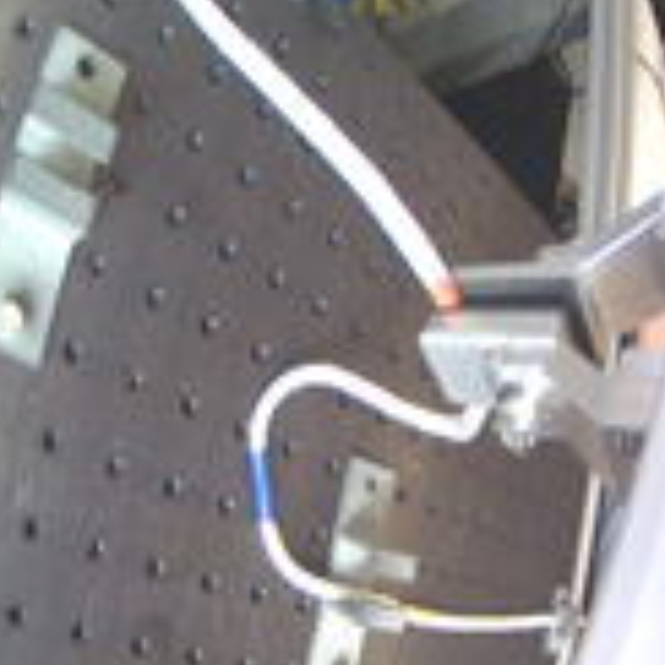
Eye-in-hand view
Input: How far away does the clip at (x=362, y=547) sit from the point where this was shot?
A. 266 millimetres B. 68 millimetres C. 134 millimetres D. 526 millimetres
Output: A
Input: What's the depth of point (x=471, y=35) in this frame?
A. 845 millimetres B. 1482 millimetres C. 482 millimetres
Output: A
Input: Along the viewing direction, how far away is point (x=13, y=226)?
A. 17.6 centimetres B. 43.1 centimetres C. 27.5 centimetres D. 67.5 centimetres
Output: A
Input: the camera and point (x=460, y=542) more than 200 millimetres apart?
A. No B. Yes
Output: B
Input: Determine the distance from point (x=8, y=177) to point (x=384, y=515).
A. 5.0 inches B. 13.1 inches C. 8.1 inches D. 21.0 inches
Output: C
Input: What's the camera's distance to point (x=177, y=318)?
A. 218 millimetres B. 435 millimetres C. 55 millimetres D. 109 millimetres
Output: A
